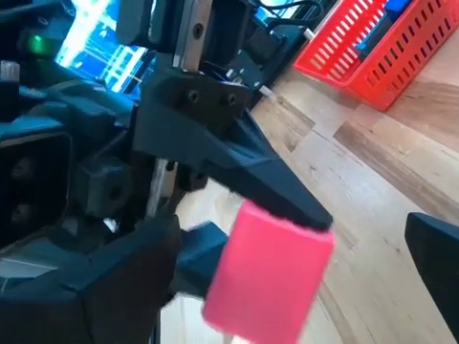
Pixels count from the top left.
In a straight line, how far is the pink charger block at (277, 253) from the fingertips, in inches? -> About 0.7 in
